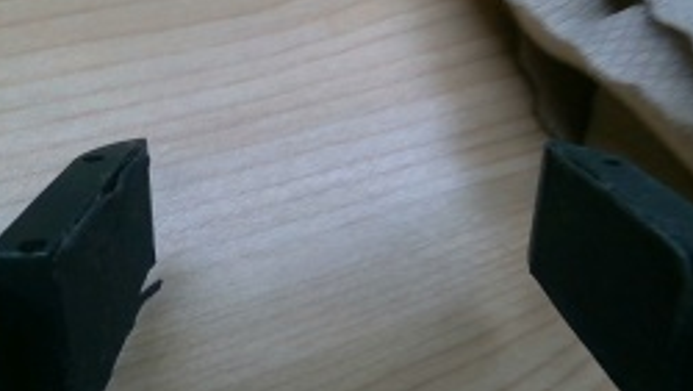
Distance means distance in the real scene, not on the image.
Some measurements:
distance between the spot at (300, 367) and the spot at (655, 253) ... 5.9 centimetres
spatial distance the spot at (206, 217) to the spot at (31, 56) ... 5.5 centimetres
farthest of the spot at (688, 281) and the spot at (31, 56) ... The spot at (31, 56)
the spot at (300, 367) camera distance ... 10.6 centimetres
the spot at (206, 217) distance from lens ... 11.5 centimetres
